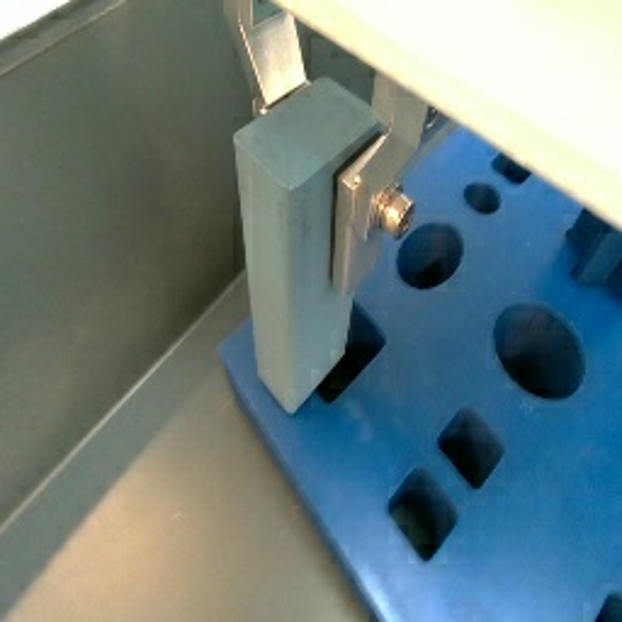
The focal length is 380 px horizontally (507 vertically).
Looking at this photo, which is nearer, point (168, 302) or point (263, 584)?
point (263, 584)

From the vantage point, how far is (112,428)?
23.6 cm

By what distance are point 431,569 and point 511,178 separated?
0.206 m

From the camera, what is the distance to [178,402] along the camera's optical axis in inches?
9.52

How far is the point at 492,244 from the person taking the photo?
21.9 cm

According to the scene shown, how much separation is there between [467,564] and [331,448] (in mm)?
64

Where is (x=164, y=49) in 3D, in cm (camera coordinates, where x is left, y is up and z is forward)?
(7.7, 10.8, 20.7)

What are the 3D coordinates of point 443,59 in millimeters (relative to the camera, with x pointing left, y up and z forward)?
(-25, 33, 66)

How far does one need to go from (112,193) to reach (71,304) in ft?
0.171

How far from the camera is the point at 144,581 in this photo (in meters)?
0.198

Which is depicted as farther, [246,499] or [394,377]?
[246,499]

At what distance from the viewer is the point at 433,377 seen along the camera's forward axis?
185 mm

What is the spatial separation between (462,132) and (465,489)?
0.188 meters

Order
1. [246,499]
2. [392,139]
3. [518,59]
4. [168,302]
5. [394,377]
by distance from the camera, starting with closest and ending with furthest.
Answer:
[518,59], [392,139], [394,377], [246,499], [168,302]

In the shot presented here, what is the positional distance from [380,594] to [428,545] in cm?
5.7

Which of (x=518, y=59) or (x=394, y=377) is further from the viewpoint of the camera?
(x=394, y=377)

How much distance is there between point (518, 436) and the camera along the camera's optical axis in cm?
17.0

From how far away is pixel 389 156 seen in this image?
0.348 ft

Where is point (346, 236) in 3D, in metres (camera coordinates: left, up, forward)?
(-0.013, 0.017, 0.118)

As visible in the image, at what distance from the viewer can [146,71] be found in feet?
0.672

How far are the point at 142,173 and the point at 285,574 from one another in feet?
0.603

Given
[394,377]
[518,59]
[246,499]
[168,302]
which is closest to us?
[518,59]

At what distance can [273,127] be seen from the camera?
0.113 metres
